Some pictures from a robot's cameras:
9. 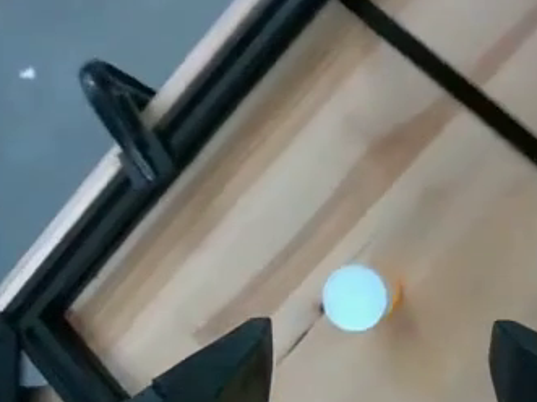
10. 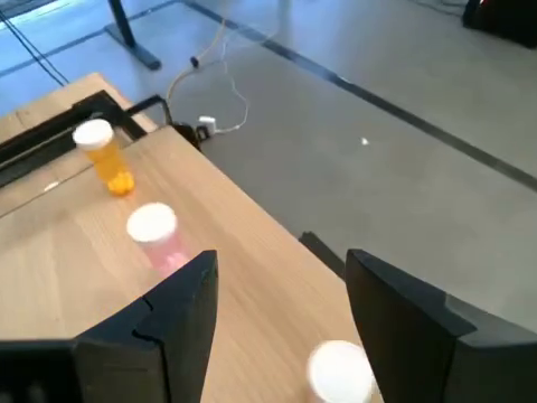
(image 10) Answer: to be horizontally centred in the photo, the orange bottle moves right.
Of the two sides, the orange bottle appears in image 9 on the right.
